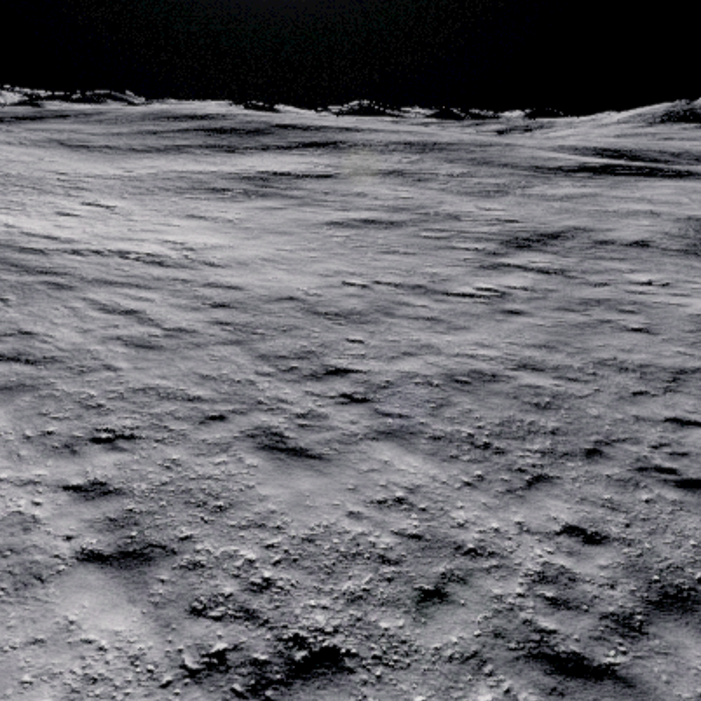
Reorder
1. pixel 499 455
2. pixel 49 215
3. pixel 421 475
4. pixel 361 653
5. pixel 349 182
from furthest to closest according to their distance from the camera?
pixel 349 182 > pixel 49 215 > pixel 499 455 > pixel 421 475 > pixel 361 653

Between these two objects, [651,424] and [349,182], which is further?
[349,182]

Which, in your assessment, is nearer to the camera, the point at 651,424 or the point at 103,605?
the point at 103,605

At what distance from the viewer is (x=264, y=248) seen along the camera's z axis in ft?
64.2

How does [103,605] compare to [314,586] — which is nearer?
[103,605]

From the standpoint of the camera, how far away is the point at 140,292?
1373 cm

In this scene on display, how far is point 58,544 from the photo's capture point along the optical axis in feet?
20.4

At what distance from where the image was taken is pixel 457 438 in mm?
8927

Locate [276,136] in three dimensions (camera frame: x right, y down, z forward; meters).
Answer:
(-8.95, -26.04, 64.81)

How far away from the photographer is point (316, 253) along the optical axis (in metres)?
19.3

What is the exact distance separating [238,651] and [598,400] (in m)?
7.71

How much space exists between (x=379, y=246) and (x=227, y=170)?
84.4 feet

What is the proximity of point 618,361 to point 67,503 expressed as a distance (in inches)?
420

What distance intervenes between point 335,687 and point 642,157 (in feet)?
280

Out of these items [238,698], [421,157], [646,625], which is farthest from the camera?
[421,157]

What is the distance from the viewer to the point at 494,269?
61.4ft

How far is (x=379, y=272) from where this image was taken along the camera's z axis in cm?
1751

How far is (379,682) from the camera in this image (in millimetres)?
5294

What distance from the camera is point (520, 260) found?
1994cm

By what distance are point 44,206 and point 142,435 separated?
19.2 metres

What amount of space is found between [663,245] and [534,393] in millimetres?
16879

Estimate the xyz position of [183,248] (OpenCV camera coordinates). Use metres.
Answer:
(-5.45, -3.47, 18.35)

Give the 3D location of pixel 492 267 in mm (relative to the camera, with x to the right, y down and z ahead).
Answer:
(4949, -2966, 18920)
